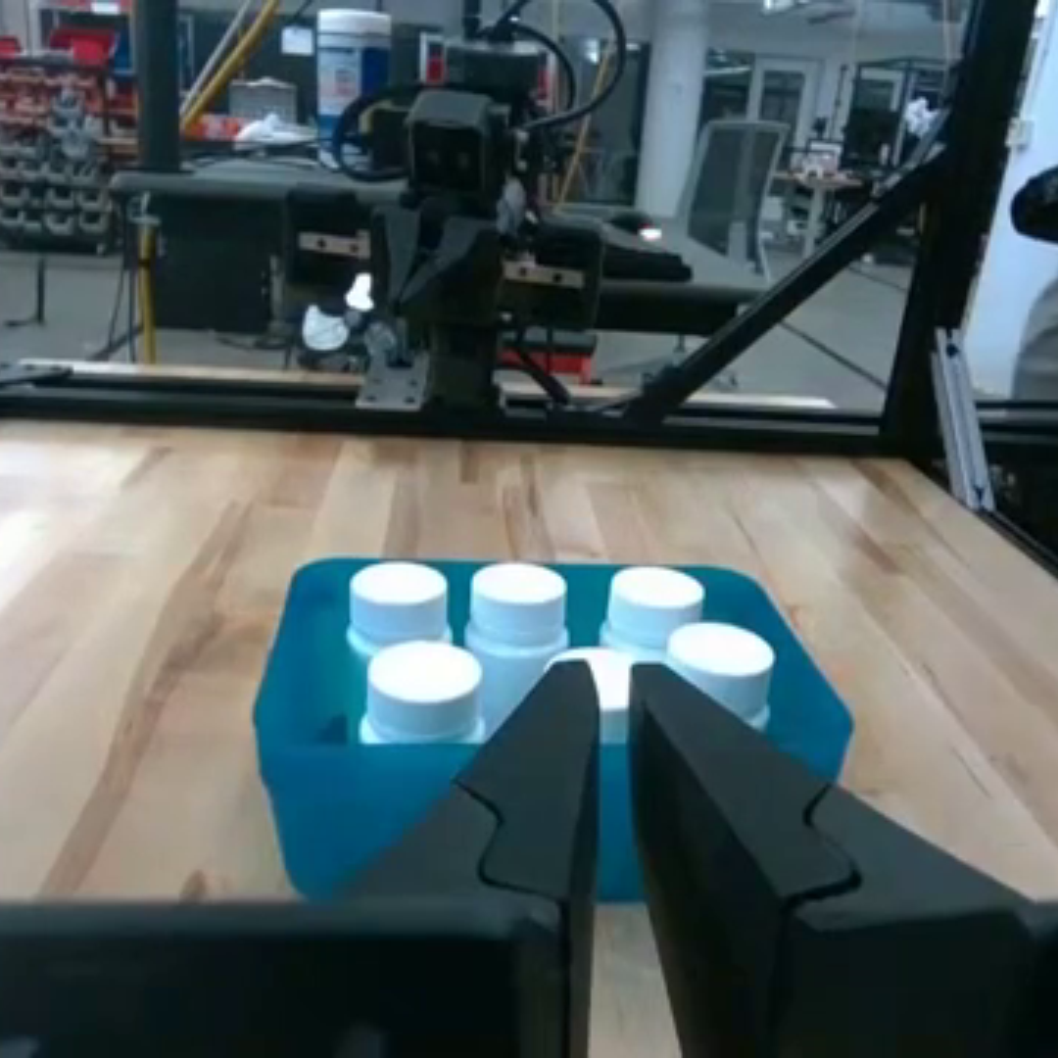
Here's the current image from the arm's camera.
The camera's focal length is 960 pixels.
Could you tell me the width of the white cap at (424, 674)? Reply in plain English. About 3.3 centimetres across.
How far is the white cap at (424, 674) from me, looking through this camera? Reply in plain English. Depth: 29.9 centimetres.
